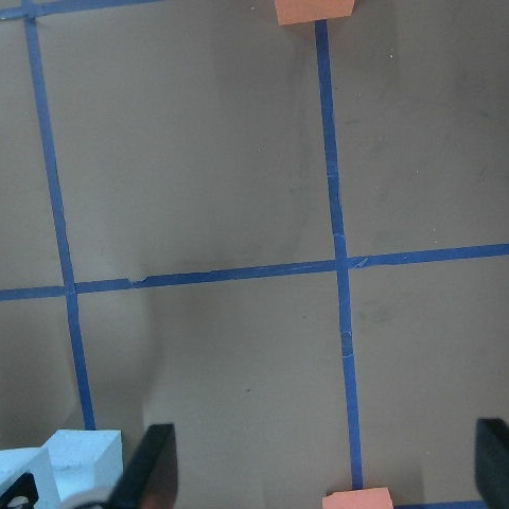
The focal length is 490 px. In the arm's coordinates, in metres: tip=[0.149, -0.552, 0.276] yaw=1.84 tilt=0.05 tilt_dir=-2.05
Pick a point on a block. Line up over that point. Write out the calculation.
Block: at (85, 456)
Going straight down, the gripper lands at: (312, 295)
Error right in the picture ≈ -0.196 m
Error up in the picture ≈ -0.131 m
Picture right, in the arm's axes = (cos(yaw), sin(yaw)) = (cos(1.84), sin(1.84)) = (-0.266, 0.964)
Picture up, in the arm's axes = (-sin(yaw), cos(yaw)) = (-0.964, -0.266)
Move = error right × picture right + error up × picture up = -0.196 × (-0.266, 0.964) + (-0.131) × (-0.964, -0.266) = (0.178, -0.154) m
Target = tip + move = (0.149, -0.552) + (0.178, -0.154) = (0.327, -0.706) m
Length of the move = √(0.178² + (-0.154)²) = 0.235 m
Lined up before the move (within 0.02 m)? 0.235 ≥ 0.02, so no
